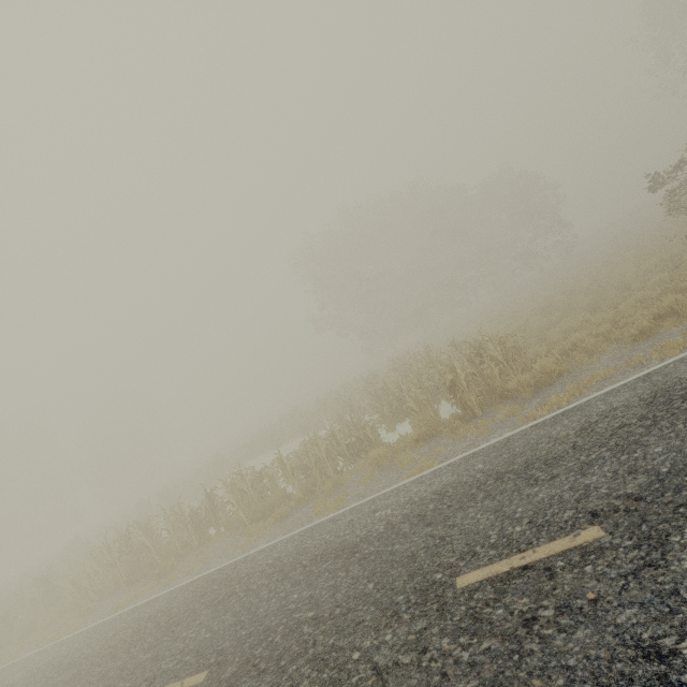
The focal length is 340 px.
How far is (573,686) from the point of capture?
8.80ft

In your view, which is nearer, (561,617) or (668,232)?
(561,617)

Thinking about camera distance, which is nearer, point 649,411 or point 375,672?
point 375,672

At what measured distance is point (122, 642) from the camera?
7820 mm

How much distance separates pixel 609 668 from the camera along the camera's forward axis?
8.75ft

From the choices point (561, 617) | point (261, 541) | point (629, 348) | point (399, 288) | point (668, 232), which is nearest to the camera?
point (561, 617)

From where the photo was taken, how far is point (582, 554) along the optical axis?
3.67m

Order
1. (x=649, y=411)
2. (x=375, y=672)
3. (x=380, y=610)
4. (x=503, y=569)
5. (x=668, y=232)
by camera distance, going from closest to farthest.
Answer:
1. (x=375, y=672)
2. (x=503, y=569)
3. (x=380, y=610)
4. (x=649, y=411)
5. (x=668, y=232)

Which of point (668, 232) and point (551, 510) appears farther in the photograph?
point (668, 232)

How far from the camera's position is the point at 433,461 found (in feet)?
27.2

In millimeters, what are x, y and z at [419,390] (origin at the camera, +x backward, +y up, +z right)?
(-11000, -1495, 2423)

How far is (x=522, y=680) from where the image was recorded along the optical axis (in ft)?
9.53

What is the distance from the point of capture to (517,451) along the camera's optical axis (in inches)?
253

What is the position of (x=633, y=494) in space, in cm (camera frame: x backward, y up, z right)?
(-404, -177, 341)

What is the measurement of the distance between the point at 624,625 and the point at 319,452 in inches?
373

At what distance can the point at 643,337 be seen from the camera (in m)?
8.59

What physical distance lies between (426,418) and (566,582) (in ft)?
23.3

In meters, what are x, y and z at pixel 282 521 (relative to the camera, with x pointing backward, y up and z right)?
(-10.32, -5.34, -1.82)

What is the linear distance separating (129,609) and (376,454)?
27.4 ft
